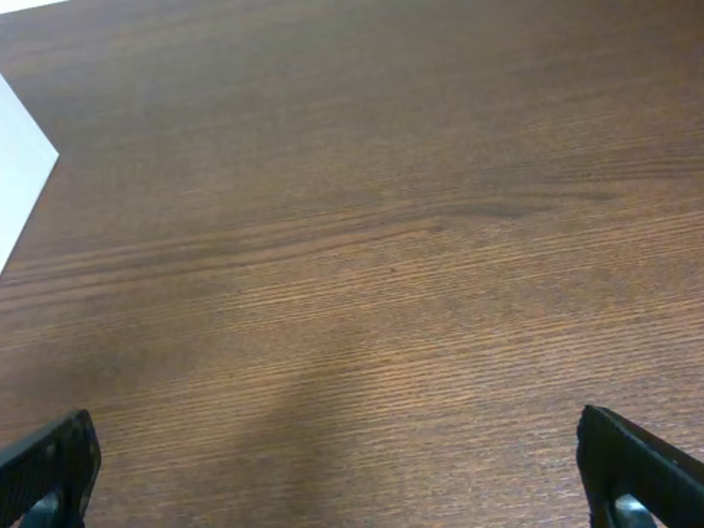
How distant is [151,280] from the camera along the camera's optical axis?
26.3 cm

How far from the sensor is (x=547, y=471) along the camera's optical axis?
0.19 m

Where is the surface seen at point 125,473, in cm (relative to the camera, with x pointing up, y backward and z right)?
(-9.1, -20.2, -9.9)

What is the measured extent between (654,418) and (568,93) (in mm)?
225

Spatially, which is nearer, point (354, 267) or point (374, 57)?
point (354, 267)

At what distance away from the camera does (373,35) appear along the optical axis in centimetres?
40.0

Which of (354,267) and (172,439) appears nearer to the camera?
(172,439)

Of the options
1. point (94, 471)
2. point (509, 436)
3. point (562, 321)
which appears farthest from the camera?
point (562, 321)

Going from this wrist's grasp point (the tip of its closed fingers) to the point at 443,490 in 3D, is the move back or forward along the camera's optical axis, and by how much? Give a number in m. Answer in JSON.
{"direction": "forward", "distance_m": 0.095}

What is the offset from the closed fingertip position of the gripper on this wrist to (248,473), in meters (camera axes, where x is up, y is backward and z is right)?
(-0.054, -0.104, -0.038)

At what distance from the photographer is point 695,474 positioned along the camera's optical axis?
7.0 centimetres

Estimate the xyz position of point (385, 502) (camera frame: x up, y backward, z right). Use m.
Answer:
(-0.094, -0.189, 0.013)

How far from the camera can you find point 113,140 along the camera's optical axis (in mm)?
347

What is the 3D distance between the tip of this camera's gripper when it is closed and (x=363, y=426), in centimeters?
11.8

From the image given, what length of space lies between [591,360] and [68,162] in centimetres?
35.6

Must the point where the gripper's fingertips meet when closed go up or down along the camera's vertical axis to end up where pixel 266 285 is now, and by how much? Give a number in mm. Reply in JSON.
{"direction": "up", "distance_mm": 23}

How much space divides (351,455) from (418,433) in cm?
3.0

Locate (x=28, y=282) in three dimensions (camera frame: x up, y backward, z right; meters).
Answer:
(-0.011, -0.270, -0.192)

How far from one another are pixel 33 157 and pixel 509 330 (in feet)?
1.05

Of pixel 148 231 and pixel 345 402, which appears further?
pixel 148 231

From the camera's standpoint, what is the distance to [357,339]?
0.762 ft

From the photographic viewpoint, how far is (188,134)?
34.2 centimetres

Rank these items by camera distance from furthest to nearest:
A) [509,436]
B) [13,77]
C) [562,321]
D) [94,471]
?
[13,77]
[562,321]
[509,436]
[94,471]

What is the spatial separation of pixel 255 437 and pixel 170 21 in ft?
1.38

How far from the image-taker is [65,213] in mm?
302

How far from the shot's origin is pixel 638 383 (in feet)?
0.69

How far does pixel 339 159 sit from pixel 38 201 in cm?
20.7
